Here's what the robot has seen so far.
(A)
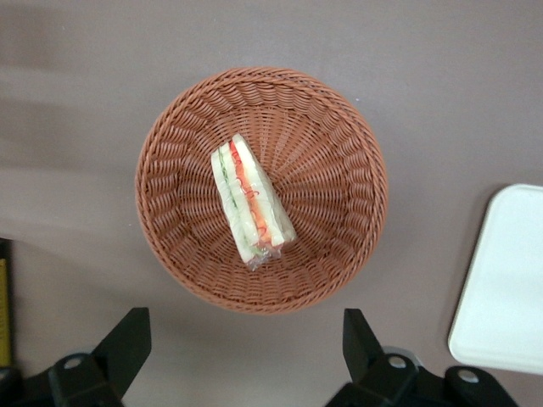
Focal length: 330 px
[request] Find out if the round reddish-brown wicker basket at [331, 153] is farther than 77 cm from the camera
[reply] no
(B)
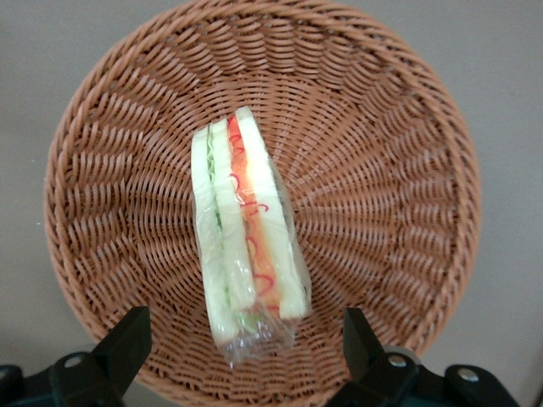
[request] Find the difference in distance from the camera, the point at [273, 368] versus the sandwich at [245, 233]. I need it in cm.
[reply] 9.1 cm
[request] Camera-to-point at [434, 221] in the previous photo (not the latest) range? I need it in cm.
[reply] 43.4 cm
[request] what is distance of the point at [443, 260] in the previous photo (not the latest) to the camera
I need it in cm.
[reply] 44.7 cm
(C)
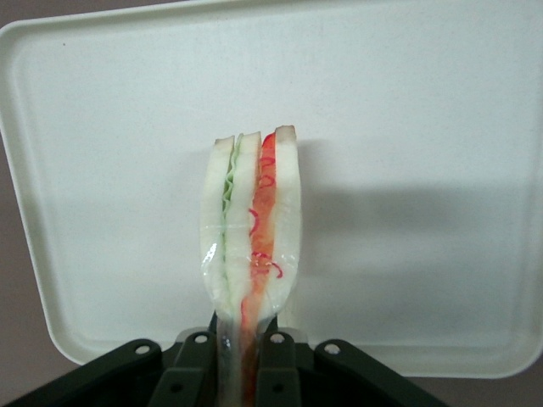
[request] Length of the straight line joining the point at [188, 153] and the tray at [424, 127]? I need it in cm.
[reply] 16.1 cm
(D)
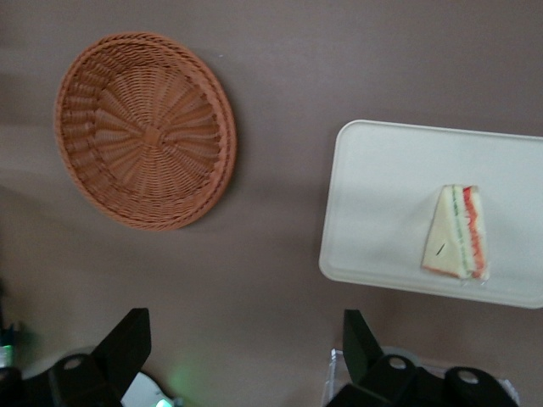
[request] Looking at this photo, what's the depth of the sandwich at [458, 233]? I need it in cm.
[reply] 50.9 cm
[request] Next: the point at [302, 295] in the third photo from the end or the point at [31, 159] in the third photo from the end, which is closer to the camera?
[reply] the point at [302, 295] in the third photo from the end
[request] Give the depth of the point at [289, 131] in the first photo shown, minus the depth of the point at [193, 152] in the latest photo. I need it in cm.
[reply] -13.0 cm
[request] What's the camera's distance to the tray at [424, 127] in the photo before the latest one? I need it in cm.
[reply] 21.4 cm
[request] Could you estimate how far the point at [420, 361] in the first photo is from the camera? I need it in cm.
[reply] 48.6 cm
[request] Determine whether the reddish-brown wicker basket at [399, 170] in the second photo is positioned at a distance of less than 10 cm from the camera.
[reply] no
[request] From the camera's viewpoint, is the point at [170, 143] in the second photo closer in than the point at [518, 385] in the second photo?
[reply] yes
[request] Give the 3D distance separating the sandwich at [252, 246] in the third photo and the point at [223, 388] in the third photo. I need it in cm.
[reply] 5.5 cm
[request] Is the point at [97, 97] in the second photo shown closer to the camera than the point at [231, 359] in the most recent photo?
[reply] yes
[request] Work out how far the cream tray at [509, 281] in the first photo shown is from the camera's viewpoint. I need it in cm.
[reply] 44.8 cm
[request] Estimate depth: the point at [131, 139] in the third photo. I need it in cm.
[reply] 23.9 cm
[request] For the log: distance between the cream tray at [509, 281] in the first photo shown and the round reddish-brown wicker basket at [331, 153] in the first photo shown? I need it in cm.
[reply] 30.7 cm
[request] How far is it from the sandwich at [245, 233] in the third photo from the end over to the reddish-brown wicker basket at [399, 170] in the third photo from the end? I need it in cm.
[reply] 14.3 cm
